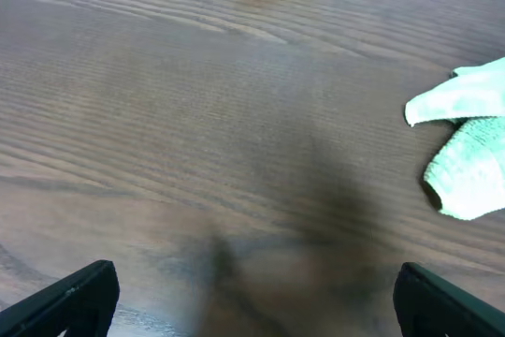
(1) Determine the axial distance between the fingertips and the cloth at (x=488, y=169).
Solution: Approx. 11.7cm
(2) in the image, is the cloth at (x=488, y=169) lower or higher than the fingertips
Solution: Higher
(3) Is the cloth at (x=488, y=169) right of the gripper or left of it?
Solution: Right
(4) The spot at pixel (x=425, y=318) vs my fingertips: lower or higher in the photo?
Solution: Lower
